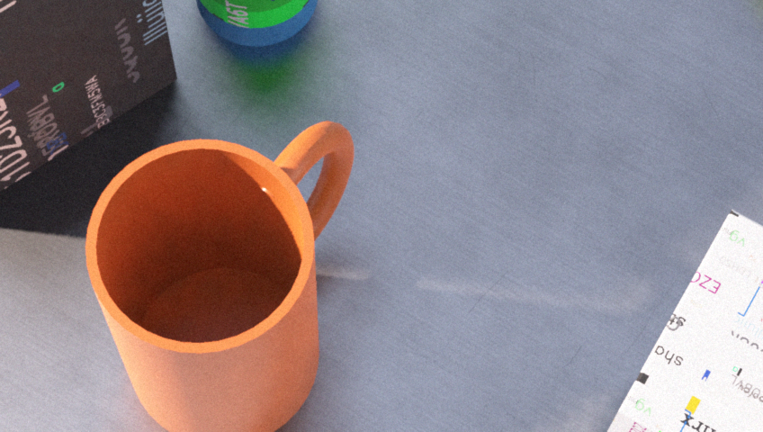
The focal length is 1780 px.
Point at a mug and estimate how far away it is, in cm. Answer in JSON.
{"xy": [217, 276], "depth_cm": 62.9}
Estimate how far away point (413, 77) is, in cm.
66.3
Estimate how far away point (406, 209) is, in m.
0.644
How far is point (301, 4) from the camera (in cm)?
65.2
